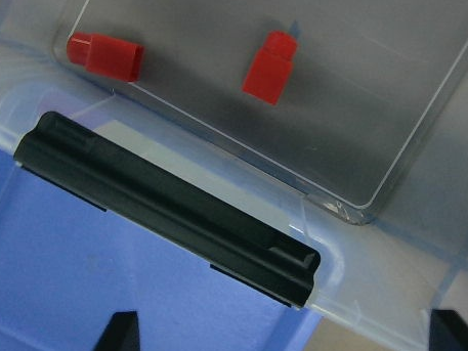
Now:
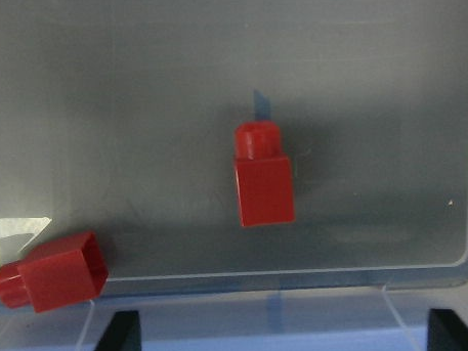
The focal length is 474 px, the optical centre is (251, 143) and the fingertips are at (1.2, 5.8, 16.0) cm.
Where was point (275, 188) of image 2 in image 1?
[275, 77]
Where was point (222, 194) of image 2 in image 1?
[237, 71]
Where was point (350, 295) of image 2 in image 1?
[280, 185]
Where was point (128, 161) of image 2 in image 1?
[191, 17]
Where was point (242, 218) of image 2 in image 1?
[244, 83]
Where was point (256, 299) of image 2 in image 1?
[219, 154]
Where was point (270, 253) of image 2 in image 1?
[245, 129]
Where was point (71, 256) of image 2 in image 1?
[128, 47]
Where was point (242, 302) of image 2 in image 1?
[209, 150]
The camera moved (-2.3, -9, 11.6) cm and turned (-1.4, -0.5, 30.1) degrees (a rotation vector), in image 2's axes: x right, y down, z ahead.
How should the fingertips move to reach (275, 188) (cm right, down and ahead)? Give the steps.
Match in image 1: (275, 77)
Lens distortion: small
Corrected for the turn = (275, 77) rotated by (1.4, 0.5, -30.1) degrees = (240, 61)
Disparity in y = 61 - 188 = -127 px
Pixels from centre = 61 - 143 = -82 px
Depth = (focal length * move down - pixels from centre * move ahead) / disparity = (474 * (-9) - (-82) * 11.6) / (-127) = (-4266 - (-951.2)) / (-127) = -3314.8 / (-127) = 26.1 cm
Right of the camera = (x - centre x) * depth / focal length = (275 - 251) * 26.1 / 474 = 1.3 cm
Down from the camera = (y - centre y) * depth / focal length = (188 - 143) * 26.1 / 474 = 2.5 cm
Offset = (right, down, depth) - fingertips = (1.3, 2.5, 26.1) - (1.2, 5.8, 16.0) = (0.1, -3.3, 10.1) cm
Between the fingers? no
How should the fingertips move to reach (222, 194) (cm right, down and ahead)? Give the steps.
Match in image 1: (237, 71)
Lens distortion: small
Corrected for the turn = (237, 71) rotated by (1.4, 0.5, -30.1) degrees = (204, 75)
Disparity in y = 75 - 194 = -119 px
Pixels from centre = 75 - 143 = -68 px
Depth = (focal length * move down - pixels from centre * move ahead) / disparity = (474 * (-9) - (-68) * 11.6) / (-119) = (-4266 - (-788.8)) / (-119) = -3477.2 / (-119) = 29.2 cm
Right of the camera = (x - centre x) * depth / focal length = (222 - 251) * 29.2 / 474 = -1.8 cm
Down from the camera = (y - centre y) * depth / focal length = (194 - 143) * 29.2 / 474 = 3.1 cm
Offset = (right, down, depth) - fingertips = (-1.8, 3.1, 29.2) - (1.2, 5.8, 16.0) = (-3.0, -2.7, 13.2) cm
Between the fingers? no
